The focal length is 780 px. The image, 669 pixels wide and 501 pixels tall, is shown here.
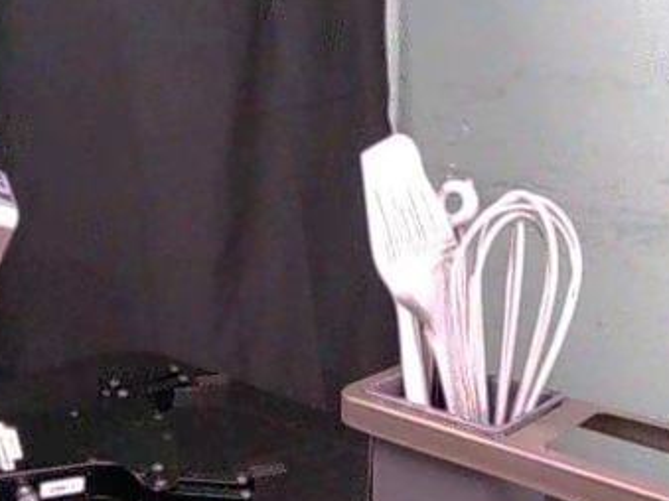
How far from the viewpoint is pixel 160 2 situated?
0.821m

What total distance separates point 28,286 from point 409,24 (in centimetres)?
52.2

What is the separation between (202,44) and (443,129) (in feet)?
0.949

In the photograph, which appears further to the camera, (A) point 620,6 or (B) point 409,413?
(A) point 620,6

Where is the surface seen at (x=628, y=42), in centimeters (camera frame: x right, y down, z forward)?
(27.5, -19.4, 79.0)

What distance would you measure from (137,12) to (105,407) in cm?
53.4

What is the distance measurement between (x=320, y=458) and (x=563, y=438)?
367 mm

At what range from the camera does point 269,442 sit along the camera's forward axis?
25.30 inches

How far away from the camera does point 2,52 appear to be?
2.438 ft

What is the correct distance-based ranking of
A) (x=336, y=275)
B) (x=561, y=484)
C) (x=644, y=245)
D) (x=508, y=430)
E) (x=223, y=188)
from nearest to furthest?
(x=561, y=484), (x=508, y=430), (x=644, y=245), (x=223, y=188), (x=336, y=275)

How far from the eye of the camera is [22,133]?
30.06 inches

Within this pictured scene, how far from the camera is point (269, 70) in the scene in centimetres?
89.9

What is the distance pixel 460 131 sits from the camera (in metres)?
0.919

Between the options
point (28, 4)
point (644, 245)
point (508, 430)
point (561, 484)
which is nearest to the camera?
point (561, 484)

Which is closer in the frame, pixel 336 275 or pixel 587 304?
pixel 587 304

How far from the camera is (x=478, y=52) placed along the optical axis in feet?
2.921

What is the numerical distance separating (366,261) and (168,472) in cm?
60.4

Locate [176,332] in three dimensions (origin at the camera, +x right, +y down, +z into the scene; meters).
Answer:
(-0.187, 0.097, 0.905)

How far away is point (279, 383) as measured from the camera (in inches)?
39.07

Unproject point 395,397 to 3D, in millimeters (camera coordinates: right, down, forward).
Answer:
(24, 58, 306)

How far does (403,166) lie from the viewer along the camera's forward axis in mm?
327

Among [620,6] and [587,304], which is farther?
[587,304]

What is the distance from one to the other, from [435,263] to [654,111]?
56.6 centimetres
